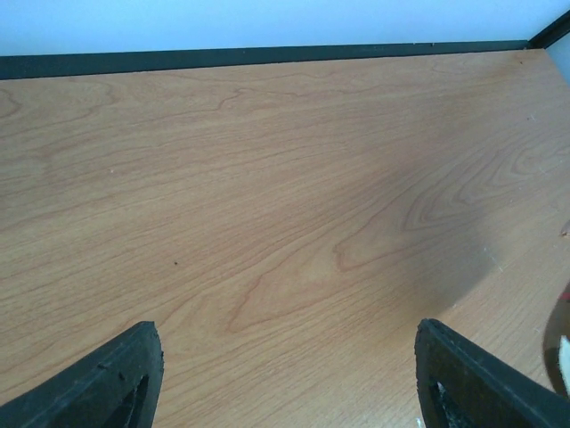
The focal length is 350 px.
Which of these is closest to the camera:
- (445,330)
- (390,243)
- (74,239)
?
(445,330)

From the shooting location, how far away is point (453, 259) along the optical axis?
35.6 centimetres

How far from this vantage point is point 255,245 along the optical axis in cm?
26.6

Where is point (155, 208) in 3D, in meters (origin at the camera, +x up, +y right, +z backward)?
(0.005, -0.088, -0.243)

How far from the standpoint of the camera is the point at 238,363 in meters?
0.230

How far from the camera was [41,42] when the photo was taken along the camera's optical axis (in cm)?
25.7

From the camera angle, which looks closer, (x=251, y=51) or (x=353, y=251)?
(x=353, y=251)

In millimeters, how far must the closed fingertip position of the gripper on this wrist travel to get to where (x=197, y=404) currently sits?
151

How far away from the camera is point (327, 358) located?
10.19 inches

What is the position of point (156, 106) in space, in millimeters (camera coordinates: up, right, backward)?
(85, -98, -271)

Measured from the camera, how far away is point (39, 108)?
233 mm

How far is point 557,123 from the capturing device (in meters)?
0.582

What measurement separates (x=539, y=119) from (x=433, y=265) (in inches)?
15.87

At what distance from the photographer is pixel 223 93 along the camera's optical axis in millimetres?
303

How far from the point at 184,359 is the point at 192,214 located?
0.321ft

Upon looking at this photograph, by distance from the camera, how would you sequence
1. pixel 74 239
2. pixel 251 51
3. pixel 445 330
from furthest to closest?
pixel 251 51 > pixel 74 239 > pixel 445 330

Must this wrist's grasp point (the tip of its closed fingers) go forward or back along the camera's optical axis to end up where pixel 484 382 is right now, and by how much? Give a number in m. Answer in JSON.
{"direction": "back", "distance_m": 0.032}

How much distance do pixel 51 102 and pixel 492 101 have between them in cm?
55.5

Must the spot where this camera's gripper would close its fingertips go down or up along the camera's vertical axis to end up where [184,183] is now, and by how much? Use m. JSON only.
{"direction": "up", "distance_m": 0.058}

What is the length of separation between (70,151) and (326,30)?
30.2cm

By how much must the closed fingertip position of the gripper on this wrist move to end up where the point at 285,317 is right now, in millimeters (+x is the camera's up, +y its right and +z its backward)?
(-41, 1, -161)

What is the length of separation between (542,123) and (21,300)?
2.310 feet

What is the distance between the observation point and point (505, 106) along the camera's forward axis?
52.4cm

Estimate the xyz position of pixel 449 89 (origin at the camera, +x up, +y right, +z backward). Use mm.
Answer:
(170, 227, -470)

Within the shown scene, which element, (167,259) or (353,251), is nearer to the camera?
(167,259)

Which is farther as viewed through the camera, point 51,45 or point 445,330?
point 51,45

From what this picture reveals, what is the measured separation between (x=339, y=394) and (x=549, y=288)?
320mm
